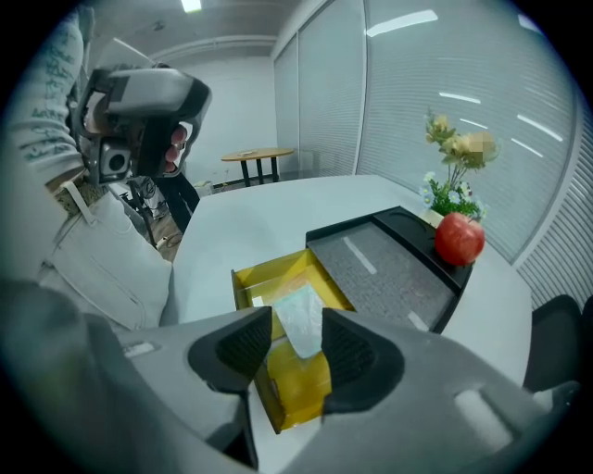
(1) Need depth of the drawer seen at (279, 269) from the camera. Report lengths in centimetres.
Solution: 22.4 cm
(2) Where along the depth axis is the packet seen at (298, 316), counting from the camera (centimetres)?
Solution: 17.7 cm
(3) Can you tell how far the spot at (255, 269) is from the camera (centimetres)?
Solution: 20.2 cm
